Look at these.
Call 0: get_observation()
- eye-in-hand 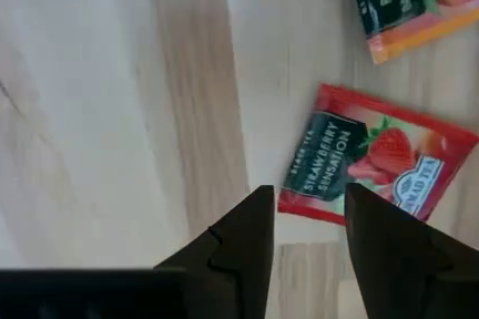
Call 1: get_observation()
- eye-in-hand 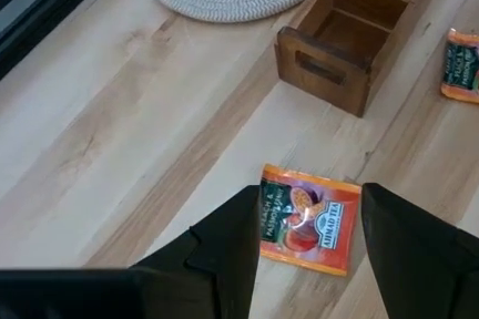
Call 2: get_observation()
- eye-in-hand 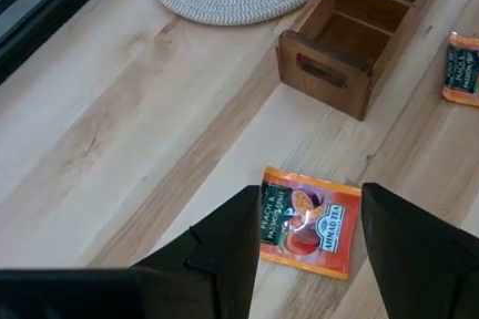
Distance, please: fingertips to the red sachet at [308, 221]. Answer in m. 0.150
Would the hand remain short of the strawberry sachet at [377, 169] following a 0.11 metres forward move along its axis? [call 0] Nope.
